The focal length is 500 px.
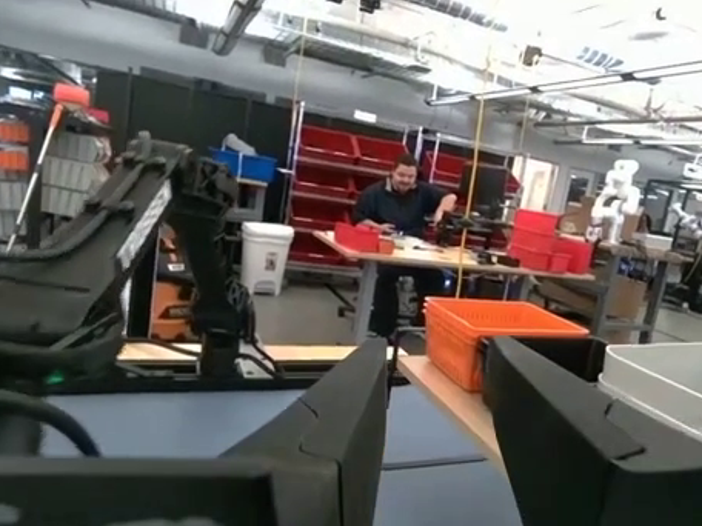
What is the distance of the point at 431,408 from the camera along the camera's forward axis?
0.76 meters

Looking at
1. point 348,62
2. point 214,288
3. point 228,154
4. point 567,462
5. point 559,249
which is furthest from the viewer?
point 348,62

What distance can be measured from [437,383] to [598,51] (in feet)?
15.23

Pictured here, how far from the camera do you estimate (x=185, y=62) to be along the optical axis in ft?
15.13

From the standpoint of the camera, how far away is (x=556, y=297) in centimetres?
338.6

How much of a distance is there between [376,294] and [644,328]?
183.7cm

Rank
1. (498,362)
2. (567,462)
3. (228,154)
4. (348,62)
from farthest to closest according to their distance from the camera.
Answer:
1. (348,62)
2. (228,154)
3. (498,362)
4. (567,462)

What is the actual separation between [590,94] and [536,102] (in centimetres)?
48.8

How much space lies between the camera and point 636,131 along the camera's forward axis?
4.58m

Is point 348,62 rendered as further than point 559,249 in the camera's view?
Yes

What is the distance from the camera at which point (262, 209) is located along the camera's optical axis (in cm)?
408.7

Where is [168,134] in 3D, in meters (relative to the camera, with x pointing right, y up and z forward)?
(-1.427, 1.011, 4.034)

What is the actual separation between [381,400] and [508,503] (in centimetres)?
55.8

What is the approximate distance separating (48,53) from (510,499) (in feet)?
16.97

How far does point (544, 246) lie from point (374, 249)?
3.321ft

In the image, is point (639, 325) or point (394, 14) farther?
point (394, 14)

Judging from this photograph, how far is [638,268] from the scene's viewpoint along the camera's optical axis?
3294mm

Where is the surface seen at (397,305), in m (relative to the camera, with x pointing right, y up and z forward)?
(0.290, -0.258, 3.016)

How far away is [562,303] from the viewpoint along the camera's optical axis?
3345 mm

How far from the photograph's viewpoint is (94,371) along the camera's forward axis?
28.6 cm

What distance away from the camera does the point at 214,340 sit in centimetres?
72.2

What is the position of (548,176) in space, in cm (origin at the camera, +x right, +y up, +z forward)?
(193.8, 85.1, 474.4)
